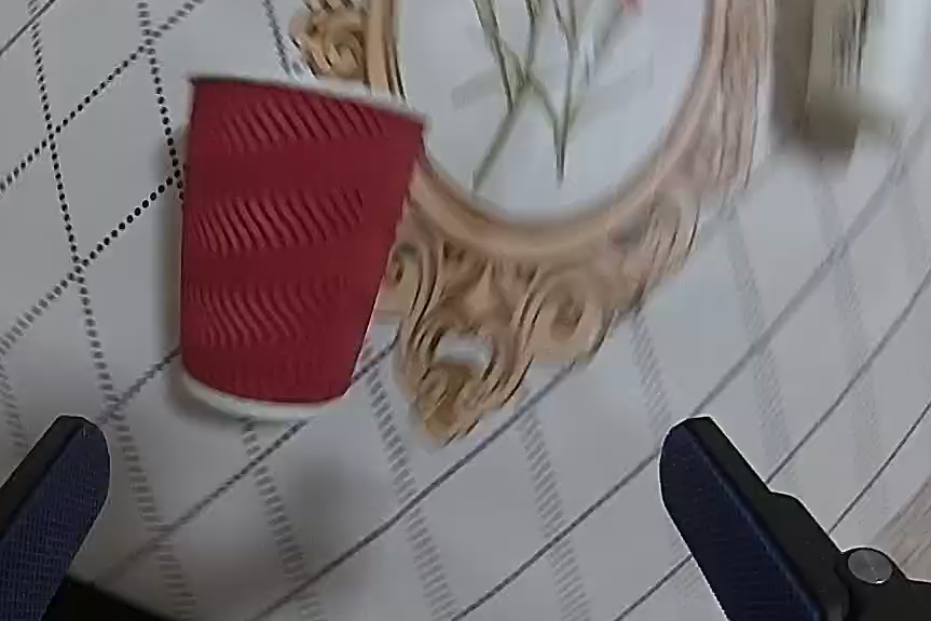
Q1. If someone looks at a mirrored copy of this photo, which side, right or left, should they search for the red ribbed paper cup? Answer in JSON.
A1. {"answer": "right"}

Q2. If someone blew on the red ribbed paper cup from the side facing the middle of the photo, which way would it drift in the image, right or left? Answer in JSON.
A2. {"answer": "left"}

